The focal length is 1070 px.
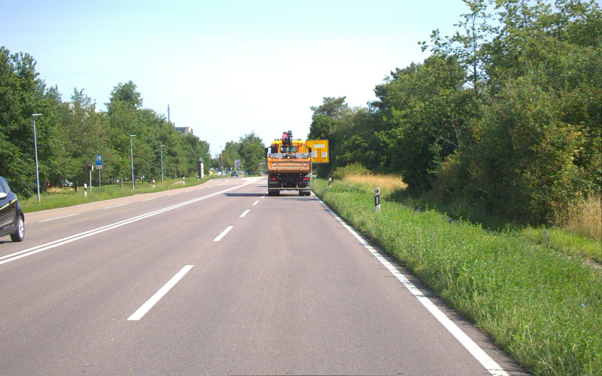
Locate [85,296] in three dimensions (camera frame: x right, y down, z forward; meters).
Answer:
(-2.54, 1.32, 12.78)

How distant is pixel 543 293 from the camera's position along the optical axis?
11160mm

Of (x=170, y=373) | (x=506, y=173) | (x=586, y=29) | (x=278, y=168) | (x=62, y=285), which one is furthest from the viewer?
(x=278, y=168)

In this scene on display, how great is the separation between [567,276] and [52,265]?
8265mm

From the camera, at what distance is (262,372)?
807 cm

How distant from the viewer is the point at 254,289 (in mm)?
13516

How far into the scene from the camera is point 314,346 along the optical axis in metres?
9.30

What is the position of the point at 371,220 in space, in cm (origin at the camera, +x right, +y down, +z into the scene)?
(182, 90, 2687)

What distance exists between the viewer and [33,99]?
243 ft

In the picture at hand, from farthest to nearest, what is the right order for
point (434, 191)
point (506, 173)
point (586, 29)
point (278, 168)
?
point (278, 168)
point (434, 191)
point (586, 29)
point (506, 173)

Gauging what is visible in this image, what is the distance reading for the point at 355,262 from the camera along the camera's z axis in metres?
17.4

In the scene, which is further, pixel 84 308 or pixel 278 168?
pixel 278 168

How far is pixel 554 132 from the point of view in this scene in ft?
87.4

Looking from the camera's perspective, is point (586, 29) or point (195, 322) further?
point (586, 29)

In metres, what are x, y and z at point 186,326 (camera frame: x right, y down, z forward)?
(-1.10, 1.38, 10.47)

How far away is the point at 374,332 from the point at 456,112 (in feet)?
137

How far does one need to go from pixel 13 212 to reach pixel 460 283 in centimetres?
1202

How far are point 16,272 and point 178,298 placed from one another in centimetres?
397

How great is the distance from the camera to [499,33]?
54.2 m

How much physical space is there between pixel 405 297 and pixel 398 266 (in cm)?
390

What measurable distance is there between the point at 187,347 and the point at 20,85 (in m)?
64.4

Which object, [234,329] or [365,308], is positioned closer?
[234,329]

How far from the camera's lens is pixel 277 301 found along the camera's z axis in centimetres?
1239
